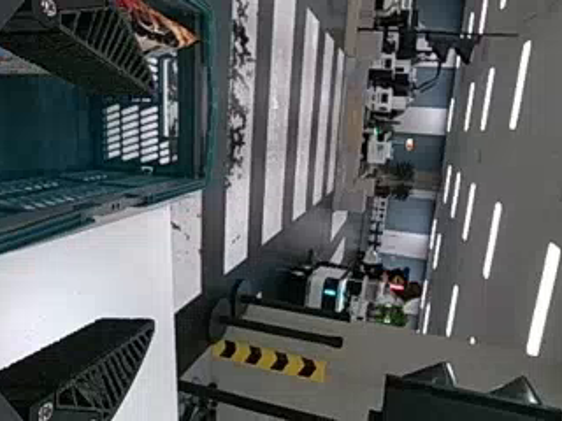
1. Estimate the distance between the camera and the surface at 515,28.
around 603 cm
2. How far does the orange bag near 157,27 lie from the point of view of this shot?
around 33 cm
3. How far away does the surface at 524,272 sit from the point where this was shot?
around 440 cm
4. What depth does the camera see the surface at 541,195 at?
around 413 cm
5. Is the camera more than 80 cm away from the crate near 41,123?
no
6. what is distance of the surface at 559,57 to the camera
around 415 cm
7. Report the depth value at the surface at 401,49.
around 909 cm
